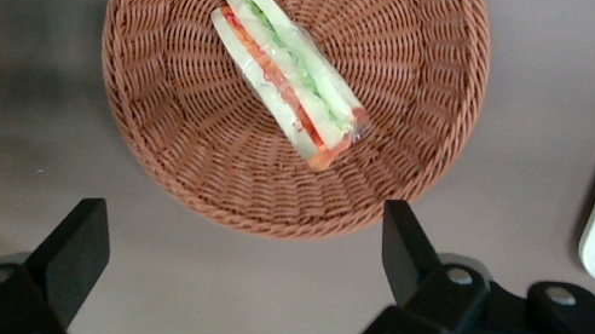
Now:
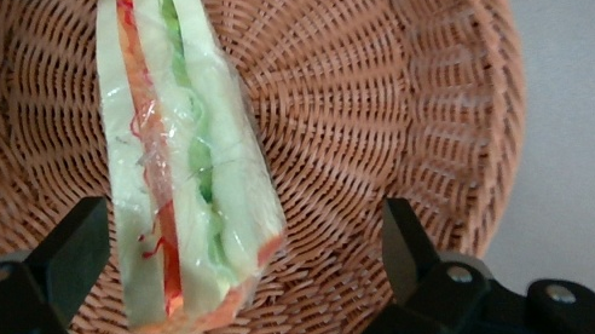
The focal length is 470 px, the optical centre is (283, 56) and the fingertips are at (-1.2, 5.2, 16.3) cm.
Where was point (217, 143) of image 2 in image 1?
[312, 68]
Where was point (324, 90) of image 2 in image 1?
[360, 22]
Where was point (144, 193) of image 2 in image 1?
[285, 104]
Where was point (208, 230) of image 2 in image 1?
[324, 109]
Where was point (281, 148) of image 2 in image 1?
[346, 66]
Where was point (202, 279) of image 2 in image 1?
[329, 130]
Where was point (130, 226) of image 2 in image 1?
[285, 121]
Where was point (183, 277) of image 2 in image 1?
[320, 134]
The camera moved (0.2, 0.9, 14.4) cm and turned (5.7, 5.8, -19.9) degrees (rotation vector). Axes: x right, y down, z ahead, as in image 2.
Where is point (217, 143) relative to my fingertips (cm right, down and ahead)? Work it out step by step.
In image 1: (312, 68)
Lens distortion: small
Corrected for the turn = (312, 68) rotated by (-5.7, -5.8, 19.9) degrees = (251, 115)
Shift in x = 251 − 217 = 34 px
Pixels from centre = 251 − 283 = -32 px
Depth = (focal length × move right − pixels from centre × move ahead) / shift = (470 × 0.2 − (-32) × 14.4) / 34 = (94 − (-460.8)) / 34 = 554.8 / 34 = 16.3 cm
Right of the camera = (x − centre x) × depth / focal length = (217 − 283) × 16.3 / 470 = -2.3 cm
Down from the camera = (y − centre y) × depth / focal length = (143 − 56) × 16.3 / 470 = 3.0 cm
Offset = (right, down, depth) − fingertips = (-2.3, 3.0, 16.3) − (-1.2, 5.2, 16.3) = (-1.1, -2.2, 0.0) cm
Between the fingers? no
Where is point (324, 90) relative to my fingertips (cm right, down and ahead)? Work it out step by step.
In image 1: (360, 22)
Lens distortion: small, but the point shifts too little to triangulate reliably
Depth ≈ 24.7 cm
Right of the camera = (x − centre x) × depth / focal length = (324 − 283) × 24.7 / 470 = 2.2 cm
Down from the camera = (y − centre y) × depth / focal length = (90 − 56) × 24.7 / 470 = 1.8 cm
Offset = (right, down, depth) − fingertips = (2.2, 1.8, 24.7) − (-1.2, 5.2, 16.3) = (3.4, -3.4, 8.4) cm
Between the fingers? no
